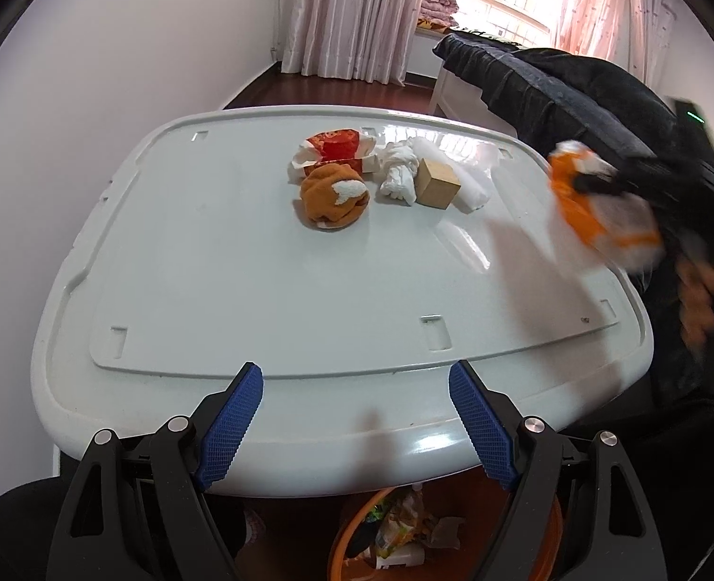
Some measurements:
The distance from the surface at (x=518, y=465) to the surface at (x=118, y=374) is 21.7 centimetres.
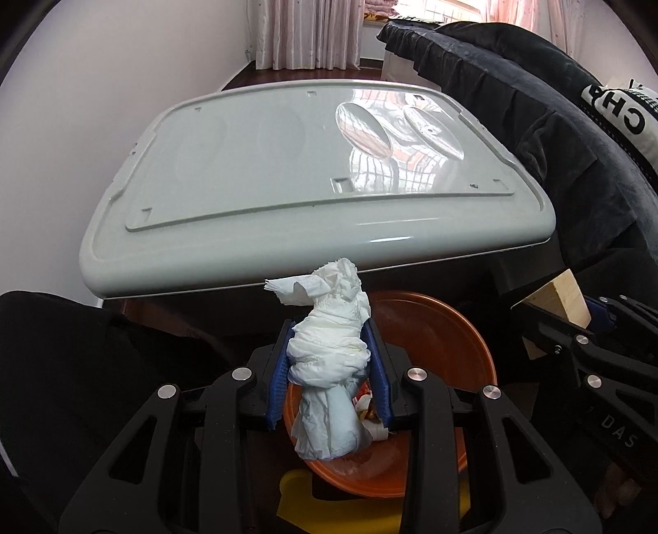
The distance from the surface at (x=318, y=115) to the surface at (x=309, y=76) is 160.7 centimetres.
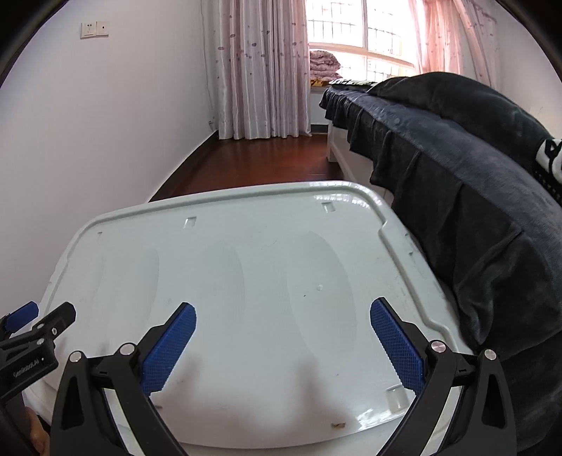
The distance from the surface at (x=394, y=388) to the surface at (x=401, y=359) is 12.6 centimetres.
